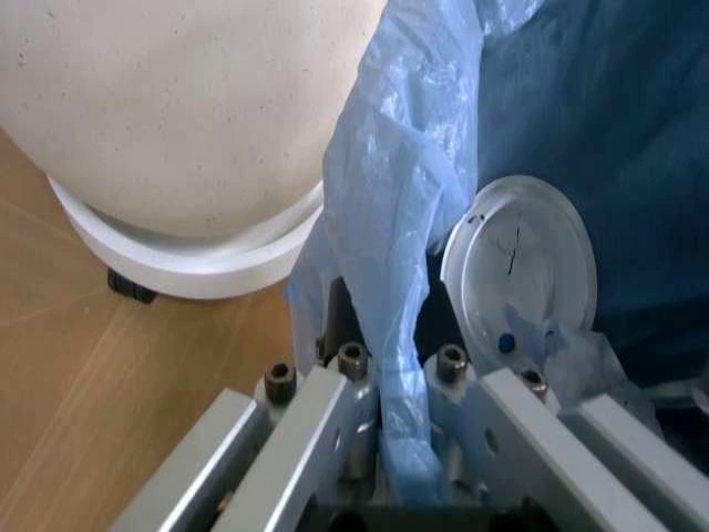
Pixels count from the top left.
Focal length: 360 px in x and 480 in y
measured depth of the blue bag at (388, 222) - 10.0cm
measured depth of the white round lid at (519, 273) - 19.4cm
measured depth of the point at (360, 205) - 10.4cm
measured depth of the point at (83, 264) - 46.1cm
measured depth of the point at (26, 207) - 47.4cm
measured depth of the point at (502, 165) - 19.5cm
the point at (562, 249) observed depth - 19.4cm
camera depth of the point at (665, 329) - 18.2cm
